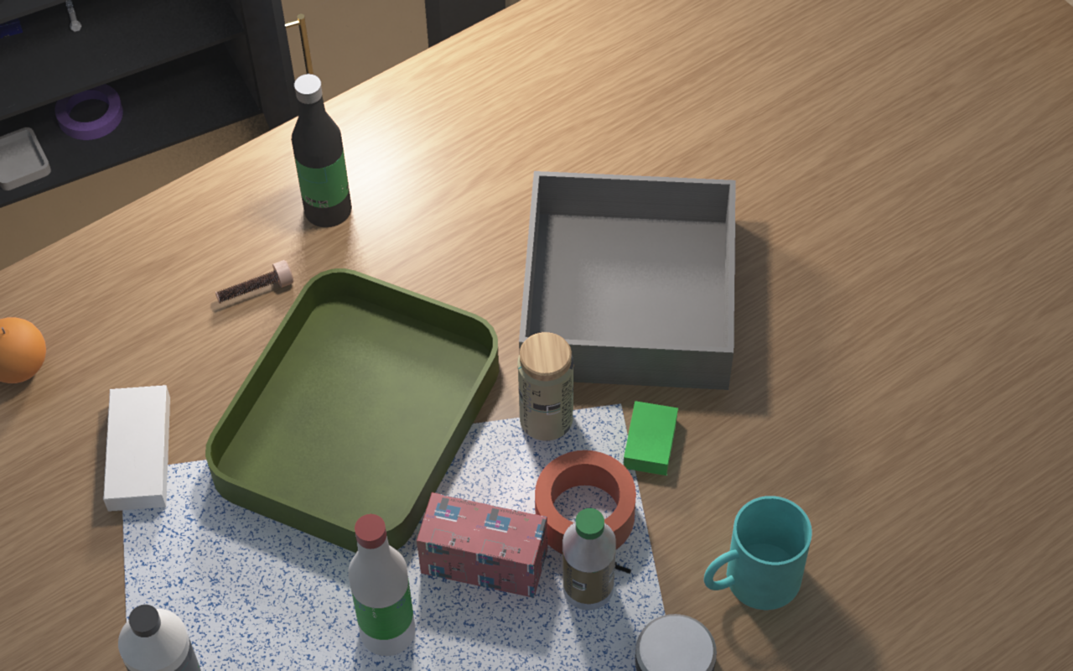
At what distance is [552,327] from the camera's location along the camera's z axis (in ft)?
7.47

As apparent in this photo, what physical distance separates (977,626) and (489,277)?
27.93 inches

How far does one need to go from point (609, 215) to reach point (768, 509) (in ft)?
1.61

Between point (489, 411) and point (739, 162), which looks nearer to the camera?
point (489, 411)

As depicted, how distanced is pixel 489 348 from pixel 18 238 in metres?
1.31

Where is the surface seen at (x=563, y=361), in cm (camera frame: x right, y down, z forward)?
(3.0, 2.9, 208.4)

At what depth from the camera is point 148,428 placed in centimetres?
217.4

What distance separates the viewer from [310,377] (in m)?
2.24

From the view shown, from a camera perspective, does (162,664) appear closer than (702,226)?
Yes

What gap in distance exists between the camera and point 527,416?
2156 millimetres

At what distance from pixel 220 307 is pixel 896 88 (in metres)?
0.92

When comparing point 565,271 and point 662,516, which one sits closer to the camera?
point 662,516

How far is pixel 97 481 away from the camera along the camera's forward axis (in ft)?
7.12

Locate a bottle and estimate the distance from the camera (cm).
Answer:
(156,642), 190.3 cm

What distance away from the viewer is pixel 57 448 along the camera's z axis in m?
2.19

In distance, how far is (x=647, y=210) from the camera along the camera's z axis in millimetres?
2354

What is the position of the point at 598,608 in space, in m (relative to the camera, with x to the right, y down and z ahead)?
(0.067, 0.296, 2.071)

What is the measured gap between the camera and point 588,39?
254.3cm
